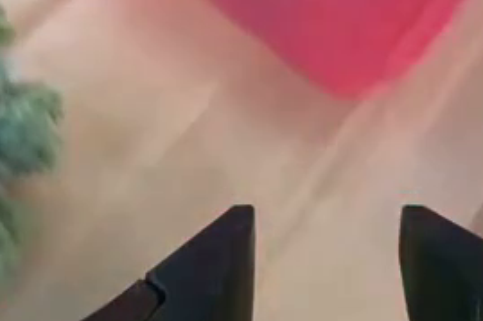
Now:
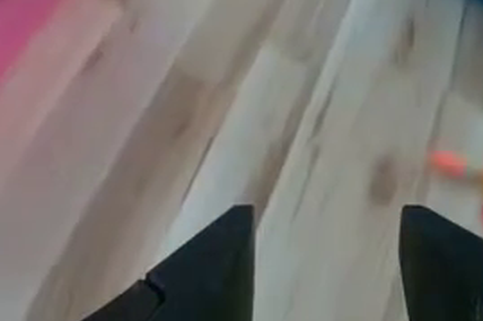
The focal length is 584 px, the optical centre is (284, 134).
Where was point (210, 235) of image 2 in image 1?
on the gripper
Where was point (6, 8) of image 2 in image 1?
out of view
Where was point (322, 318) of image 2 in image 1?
out of view
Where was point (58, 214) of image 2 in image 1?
[470, 182]
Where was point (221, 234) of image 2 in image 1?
on the gripper
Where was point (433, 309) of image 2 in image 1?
on the gripper
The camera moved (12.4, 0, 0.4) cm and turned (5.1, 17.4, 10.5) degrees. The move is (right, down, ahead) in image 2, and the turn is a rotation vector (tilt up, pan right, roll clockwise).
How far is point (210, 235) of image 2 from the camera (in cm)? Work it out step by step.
In image 1: it moves with the camera, so can't triangulate
Depth ≈ 9.0 cm
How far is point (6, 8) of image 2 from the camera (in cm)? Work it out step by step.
In image 1: out of view, so can't triangulate
Depth ≈ 33.8 cm
